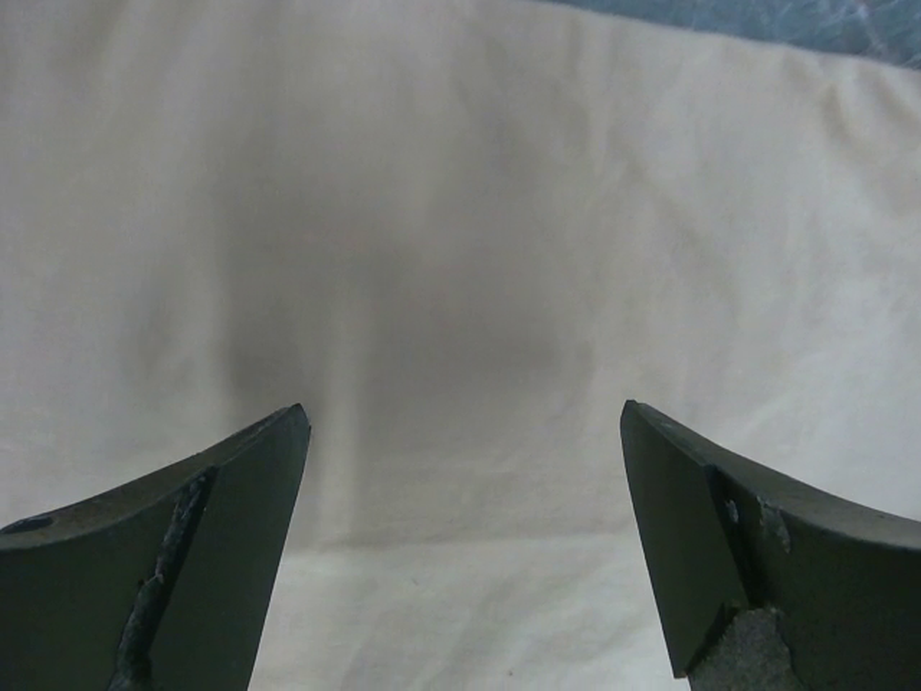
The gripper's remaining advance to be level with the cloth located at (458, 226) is 42 millimeters.
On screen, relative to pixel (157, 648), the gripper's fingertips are higher.
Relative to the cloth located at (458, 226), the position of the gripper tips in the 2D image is lower.
